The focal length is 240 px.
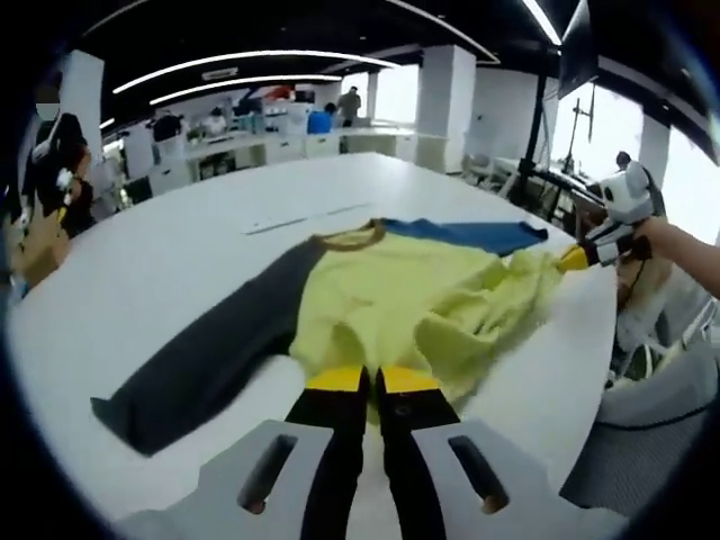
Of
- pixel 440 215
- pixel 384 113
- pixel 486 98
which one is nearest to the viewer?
pixel 440 215

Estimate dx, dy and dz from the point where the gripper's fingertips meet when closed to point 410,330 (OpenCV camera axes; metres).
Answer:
(0.026, -0.012, 0.012)

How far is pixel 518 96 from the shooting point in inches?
119.17

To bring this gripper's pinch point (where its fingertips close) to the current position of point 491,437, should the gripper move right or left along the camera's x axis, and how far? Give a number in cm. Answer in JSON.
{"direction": "right", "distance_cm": 3.9}

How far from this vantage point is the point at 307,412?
73 mm

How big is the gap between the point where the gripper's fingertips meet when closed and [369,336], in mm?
12

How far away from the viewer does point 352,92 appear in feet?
12.875

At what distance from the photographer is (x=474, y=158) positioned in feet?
9.771

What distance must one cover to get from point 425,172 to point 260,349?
0.851 meters

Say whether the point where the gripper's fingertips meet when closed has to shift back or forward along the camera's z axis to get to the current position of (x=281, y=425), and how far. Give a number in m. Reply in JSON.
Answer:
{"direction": "back", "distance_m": 0.064}

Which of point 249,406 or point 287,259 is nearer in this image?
point 249,406

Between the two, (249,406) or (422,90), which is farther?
(422,90)

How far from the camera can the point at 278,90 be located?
4516mm

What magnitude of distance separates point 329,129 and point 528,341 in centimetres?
268.5

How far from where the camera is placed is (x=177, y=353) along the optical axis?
18.7 centimetres

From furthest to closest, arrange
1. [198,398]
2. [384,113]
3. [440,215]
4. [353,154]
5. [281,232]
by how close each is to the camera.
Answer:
[384,113]
[353,154]
[440,215]
[281,232]
[198,398]

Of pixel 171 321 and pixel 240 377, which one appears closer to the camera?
pixel 240 377

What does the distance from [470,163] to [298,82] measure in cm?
497.6

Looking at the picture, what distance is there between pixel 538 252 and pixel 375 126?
459.6cm

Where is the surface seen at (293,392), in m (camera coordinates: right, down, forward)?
(-0.069, 0.112, 0.183)

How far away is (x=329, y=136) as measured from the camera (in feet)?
7.199

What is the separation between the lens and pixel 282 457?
0.164ft

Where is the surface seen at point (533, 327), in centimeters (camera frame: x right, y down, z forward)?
(21.4, 8.1, 25.2)

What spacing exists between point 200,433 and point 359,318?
0.596 feet

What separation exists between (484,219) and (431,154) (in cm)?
383.1

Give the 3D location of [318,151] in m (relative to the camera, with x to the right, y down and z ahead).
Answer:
(-0.522, -1.163, 2.202)

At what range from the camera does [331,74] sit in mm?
4986
